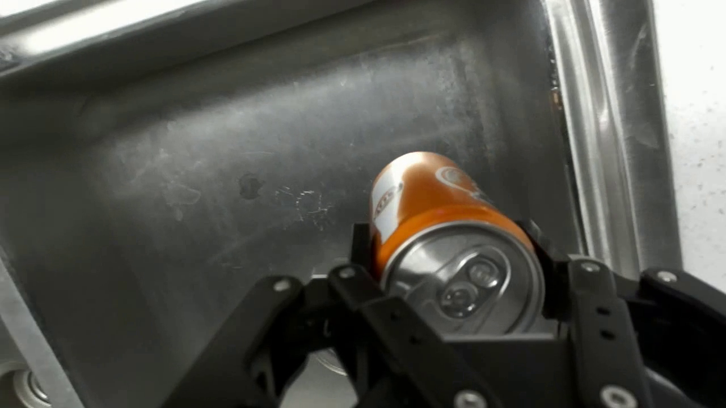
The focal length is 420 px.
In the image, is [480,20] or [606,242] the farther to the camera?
[480,20]

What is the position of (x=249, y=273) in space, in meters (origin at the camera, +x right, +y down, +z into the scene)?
(-0.111, 0.066, 0.396)

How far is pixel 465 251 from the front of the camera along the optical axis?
0.448 ft

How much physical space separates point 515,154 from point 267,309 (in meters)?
0.275

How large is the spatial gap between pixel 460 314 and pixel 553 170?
6.90 inches

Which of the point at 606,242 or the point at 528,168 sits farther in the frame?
the point at 528,168

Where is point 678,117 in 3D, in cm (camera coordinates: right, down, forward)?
(17.3, -4.9, 23.1)

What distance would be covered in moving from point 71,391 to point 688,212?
0.383m

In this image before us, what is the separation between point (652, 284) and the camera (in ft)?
0.381

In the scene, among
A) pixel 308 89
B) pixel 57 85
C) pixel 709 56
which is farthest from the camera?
pixel 308 89

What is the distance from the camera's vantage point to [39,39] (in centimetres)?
22.1

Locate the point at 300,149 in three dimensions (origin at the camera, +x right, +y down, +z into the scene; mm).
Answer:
(-57, -48, 361)

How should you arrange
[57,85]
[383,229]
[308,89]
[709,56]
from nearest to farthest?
[383,229] → [709,56] → [57,85] → [308,89]

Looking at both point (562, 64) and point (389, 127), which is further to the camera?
point (389, 127)

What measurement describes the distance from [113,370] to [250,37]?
0.259 metres

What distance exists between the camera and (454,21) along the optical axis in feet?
1.044

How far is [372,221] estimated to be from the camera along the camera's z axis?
173 millimetres

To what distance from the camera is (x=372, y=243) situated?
0.153 meters

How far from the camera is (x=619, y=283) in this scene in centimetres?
12.5

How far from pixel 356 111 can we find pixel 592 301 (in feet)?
0.901

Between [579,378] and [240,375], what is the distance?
0.065 meters

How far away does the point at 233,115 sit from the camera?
0.354 meters

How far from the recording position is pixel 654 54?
215 mm
